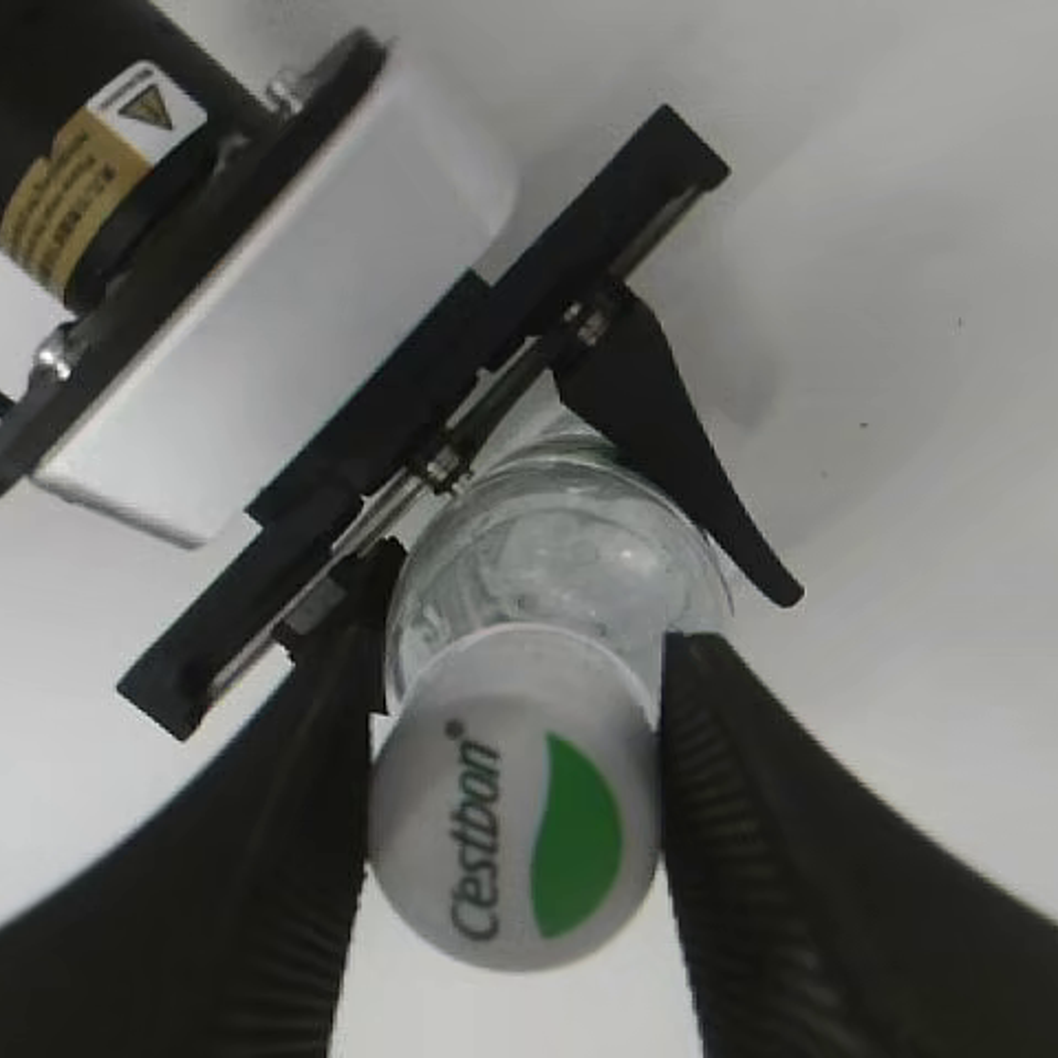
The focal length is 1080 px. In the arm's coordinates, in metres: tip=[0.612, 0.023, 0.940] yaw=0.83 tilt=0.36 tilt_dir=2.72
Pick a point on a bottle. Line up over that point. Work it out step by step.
Bottle: at (547, 585)
Spot straight below the gripper: (519, 714)
Error right in the picture: about 0.000 m
Error up in the picture: about 0.007 m
Picture right, in the arm's axes = (cos(yaw), sin(yaw)) = (cos(0.83), sin(0.83)) = (0.675, 0.738)
Picture up, in the arm's axes = (-sin(yaw), cos(yaw)) = (-0.738, 0.675)
Move = error right * picture right + error up * picture up = 0.000 * (0.675, 0.738) + 0.007 * (-0.738, 0.675) = (-0.005, 0.005) m
New position = tip + move = (0.612, 0.023) + (-0.005, 0.005) = (0.607, 0.028) m
Distance to move = sqrt((-0.005)^2 + 0.005^2) = 0.007 m
Lined up before moving (within 0.02 m)? 0.007 < 0.02, so yes
